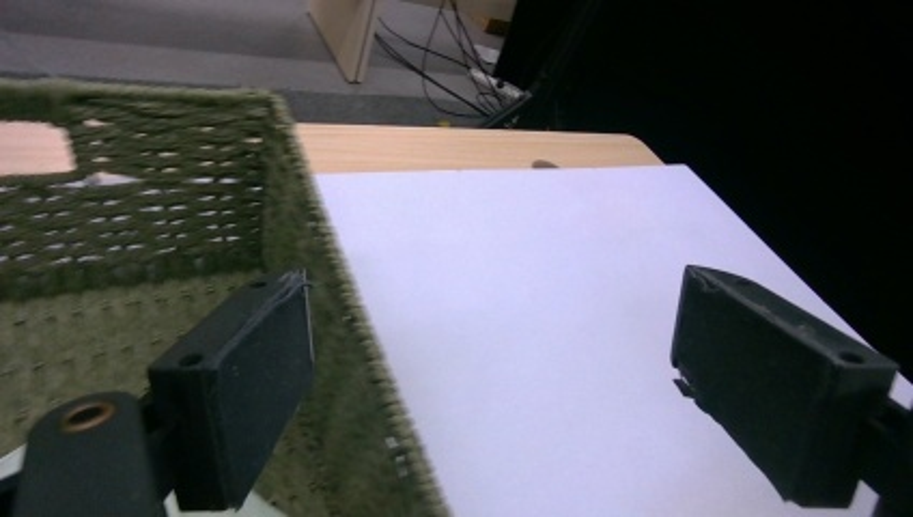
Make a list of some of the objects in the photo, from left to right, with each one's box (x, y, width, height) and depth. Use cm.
1. green woven basket: [0, 80, 448, 437], 25.9 cm
2. white paper sheet: [317, 166, 557, 351], 37.1 cm

